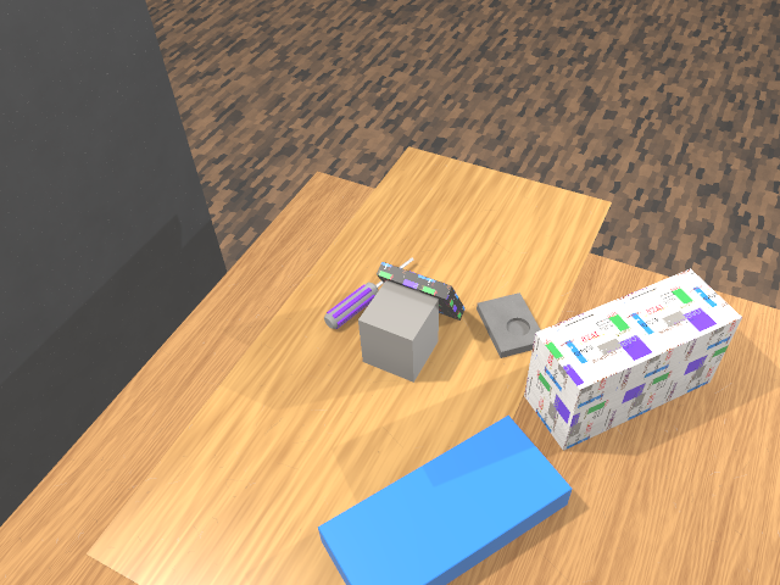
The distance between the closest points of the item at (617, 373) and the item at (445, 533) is 1.4 inches.
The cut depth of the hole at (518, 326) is 0.2 inches.
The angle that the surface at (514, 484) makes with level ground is 0 deg.
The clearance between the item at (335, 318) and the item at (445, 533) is 8.3 inches.
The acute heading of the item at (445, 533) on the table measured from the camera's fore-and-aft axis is 61 deg.
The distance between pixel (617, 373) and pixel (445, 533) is 8.3 inches.
